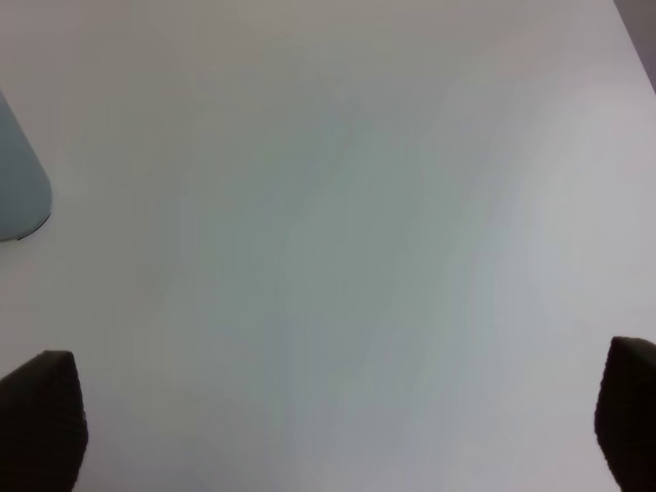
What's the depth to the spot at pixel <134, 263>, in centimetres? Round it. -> 44 centimetres.
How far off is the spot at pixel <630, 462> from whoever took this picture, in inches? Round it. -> 4 inches.
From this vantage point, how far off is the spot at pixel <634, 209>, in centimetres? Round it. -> 48 centimetres.
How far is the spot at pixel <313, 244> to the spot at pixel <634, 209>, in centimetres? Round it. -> 25 centimetres.
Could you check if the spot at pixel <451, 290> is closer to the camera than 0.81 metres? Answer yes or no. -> Yes.
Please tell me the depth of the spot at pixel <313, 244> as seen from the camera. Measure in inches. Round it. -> 18 inches.
